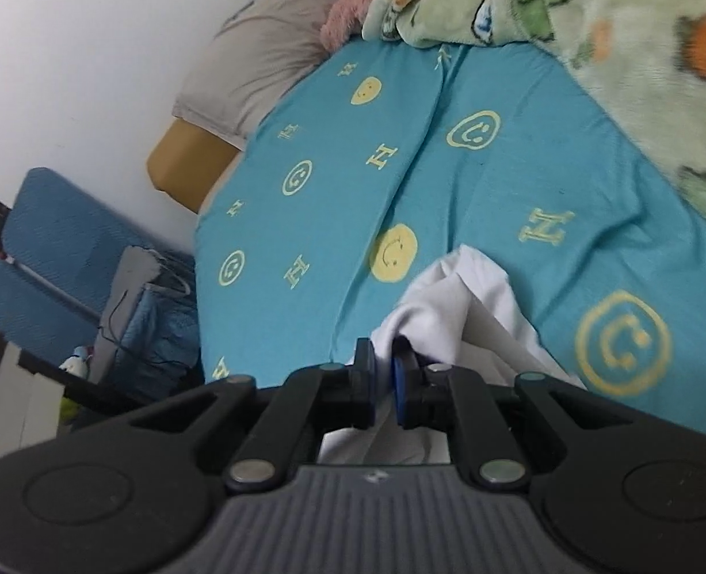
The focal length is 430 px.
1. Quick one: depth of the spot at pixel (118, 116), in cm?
108.3 cm
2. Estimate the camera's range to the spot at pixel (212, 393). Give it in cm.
8.8 cm
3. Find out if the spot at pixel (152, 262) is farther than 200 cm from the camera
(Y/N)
N
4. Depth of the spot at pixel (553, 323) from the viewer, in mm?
301 mm
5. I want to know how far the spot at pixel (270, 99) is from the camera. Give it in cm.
94.9 cm
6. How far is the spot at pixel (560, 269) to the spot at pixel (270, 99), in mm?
856 mm
